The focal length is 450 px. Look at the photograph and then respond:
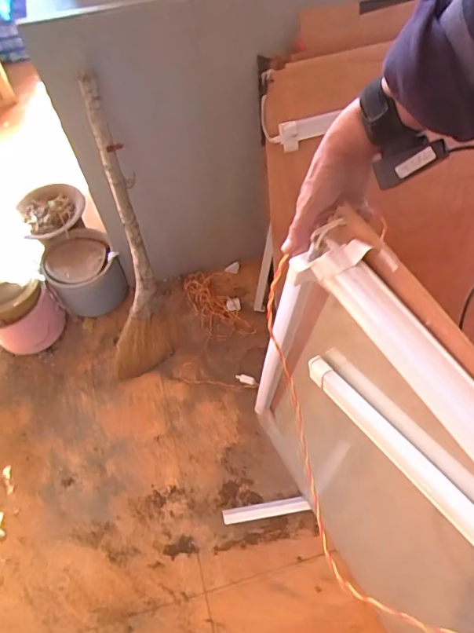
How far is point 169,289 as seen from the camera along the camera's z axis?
133.0 centimetres

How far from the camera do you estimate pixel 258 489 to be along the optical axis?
1.12 meters

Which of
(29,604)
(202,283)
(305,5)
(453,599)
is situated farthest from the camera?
(202,283)

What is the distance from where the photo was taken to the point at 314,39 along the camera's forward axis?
0.84 m

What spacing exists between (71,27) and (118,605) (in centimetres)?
115.5

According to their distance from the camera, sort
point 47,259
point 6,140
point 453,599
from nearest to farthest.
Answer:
point 453,599 → point 47,259 → point 6,140

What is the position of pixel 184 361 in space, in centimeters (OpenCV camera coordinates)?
(-15.1, 12.9, 127.8)

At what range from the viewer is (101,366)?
4.031 feet

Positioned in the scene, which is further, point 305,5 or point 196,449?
point 196,449

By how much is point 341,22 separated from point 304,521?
1061 mm

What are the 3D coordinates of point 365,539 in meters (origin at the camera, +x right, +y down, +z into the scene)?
(0.298, 0.518, 1.041)

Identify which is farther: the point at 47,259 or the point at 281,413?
the point at 47,259

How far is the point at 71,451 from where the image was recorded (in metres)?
1.14

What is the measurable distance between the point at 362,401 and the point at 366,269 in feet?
0.69

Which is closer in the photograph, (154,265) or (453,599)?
(453,599)

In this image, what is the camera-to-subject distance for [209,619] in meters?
0.99

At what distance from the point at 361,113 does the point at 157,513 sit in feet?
3.25

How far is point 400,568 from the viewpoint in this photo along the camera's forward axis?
99.6cm

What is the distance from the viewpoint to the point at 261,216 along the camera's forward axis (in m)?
1.45

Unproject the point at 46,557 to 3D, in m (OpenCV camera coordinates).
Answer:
(-0.443, 0.560, 1.044)

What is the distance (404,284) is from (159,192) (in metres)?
0.91

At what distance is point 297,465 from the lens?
1.05 meters

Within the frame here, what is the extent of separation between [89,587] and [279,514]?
0.46m
